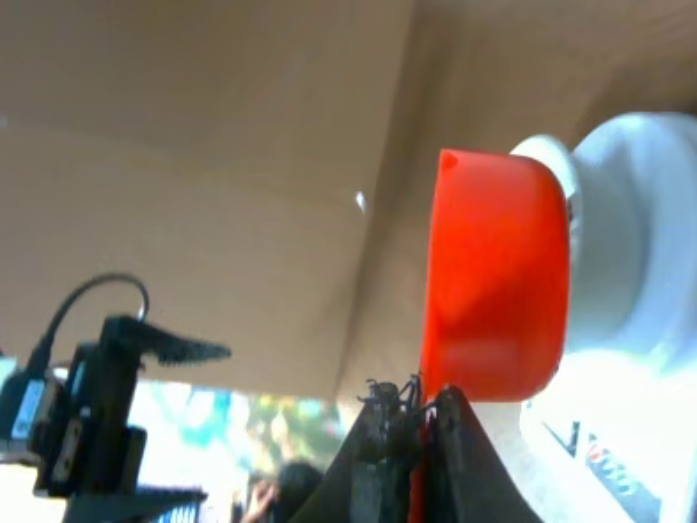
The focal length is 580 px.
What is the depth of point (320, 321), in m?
1.098
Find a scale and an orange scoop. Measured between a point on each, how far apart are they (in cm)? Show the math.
Scale: at (623, 415), depth ~ 29.3 cm
Orange scoop: at (497, 295), depth ~ 10.6 cm
Offset in the image plane ~ 12.6 cm
Depth offset = 29.3 - 10.6 = 18.7 cm
Total distance = sqrt(offset in the image plane**2 + depth offset**2) = sqrt(12.6**2 + 18.7**2) = 22.5 cm
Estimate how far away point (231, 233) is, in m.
1.036
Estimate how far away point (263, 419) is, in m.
2.515
